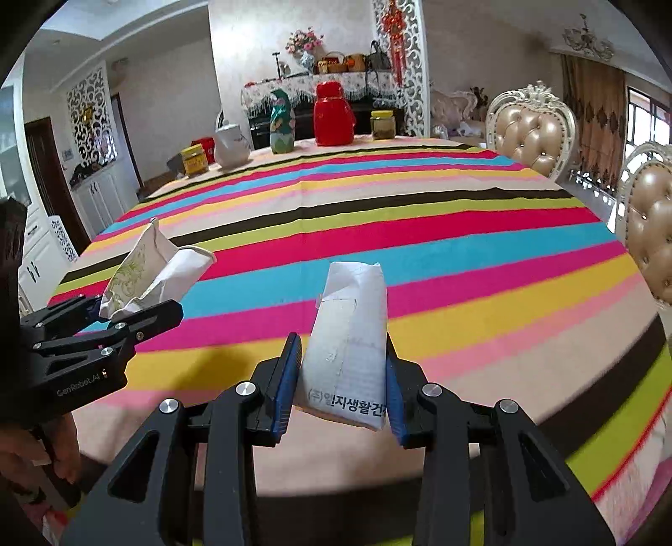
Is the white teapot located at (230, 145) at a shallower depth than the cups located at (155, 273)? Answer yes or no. No.
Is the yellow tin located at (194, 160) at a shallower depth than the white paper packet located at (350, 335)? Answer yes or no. No.
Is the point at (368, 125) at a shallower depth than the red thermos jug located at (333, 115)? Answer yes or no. No.
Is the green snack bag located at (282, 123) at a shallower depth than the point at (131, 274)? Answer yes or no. No.
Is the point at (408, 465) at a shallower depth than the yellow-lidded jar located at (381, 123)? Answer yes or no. Yes.
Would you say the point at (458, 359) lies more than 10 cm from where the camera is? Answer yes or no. Yes.
